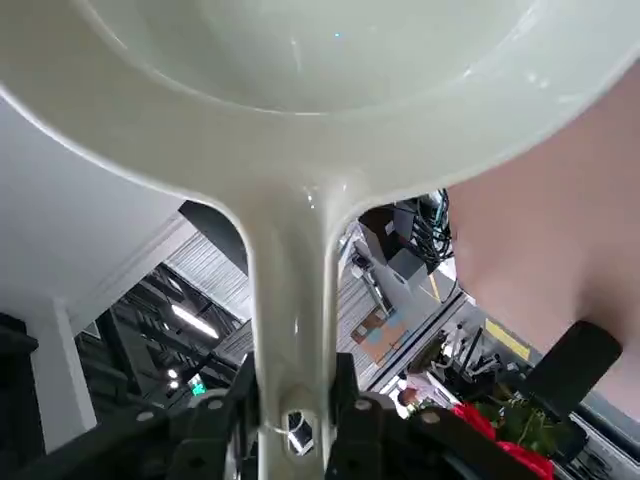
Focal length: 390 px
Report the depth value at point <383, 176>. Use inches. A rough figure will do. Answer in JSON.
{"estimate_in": 5}
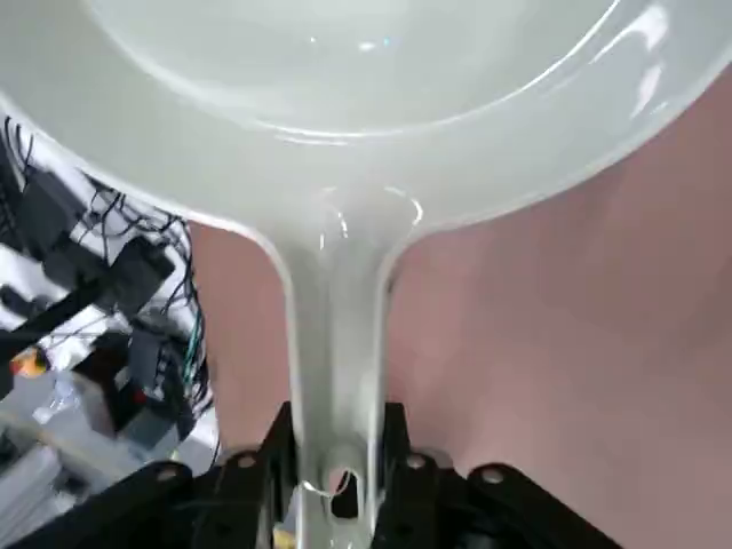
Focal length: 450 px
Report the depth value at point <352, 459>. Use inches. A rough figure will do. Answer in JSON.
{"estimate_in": 6}
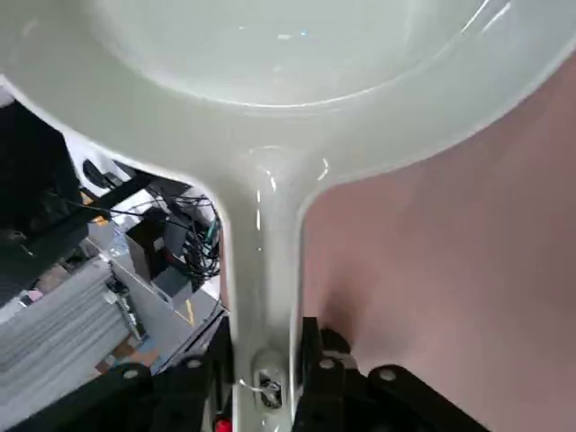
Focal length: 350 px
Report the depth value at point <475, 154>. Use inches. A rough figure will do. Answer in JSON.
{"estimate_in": 16}
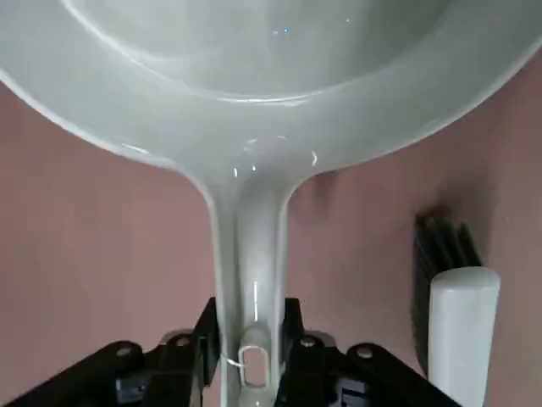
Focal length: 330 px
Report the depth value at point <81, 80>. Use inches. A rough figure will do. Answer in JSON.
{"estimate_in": 5}
